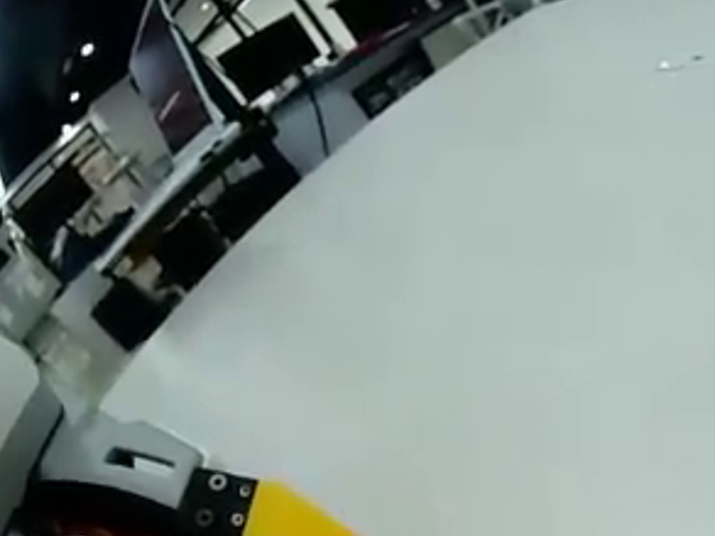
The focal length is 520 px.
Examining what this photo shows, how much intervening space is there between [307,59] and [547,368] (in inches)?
110.84

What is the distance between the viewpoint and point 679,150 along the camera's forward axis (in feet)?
0.841

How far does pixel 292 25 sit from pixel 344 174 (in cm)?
241.1

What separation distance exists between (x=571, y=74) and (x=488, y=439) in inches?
16.65

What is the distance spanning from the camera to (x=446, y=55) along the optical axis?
2.190 m

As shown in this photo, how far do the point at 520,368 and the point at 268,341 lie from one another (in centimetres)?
20.5

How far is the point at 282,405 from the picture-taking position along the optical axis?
28.2 centimetres

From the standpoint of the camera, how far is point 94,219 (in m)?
3.676

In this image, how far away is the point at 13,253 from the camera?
14.488 feet

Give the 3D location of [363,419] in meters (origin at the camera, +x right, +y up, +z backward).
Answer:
(0.002, -0.069, -0.229)

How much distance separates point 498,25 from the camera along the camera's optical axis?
86.75 inches

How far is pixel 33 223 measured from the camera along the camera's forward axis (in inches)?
122.83

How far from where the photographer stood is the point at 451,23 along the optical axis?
215.5 centimetres

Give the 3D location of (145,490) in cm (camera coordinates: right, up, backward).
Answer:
(-6.6, -6.2, -13.6)

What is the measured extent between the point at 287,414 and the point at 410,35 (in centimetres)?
216.4

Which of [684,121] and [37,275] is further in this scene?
[37,275]

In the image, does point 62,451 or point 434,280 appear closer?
point 62,451

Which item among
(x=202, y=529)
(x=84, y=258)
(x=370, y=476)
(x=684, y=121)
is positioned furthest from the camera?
(x=84, y=258)

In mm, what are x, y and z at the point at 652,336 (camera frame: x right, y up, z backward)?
(108, -22, -168)

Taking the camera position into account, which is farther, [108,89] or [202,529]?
[108,89]

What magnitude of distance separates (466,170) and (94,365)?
3.884m

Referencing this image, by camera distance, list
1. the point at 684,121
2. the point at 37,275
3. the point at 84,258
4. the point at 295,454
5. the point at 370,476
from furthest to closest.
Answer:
the point at 37,275, the point at 84,258, the point at 684,121, the point at 295,454, the point at 370,476

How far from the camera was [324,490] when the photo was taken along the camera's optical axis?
0.676 feet
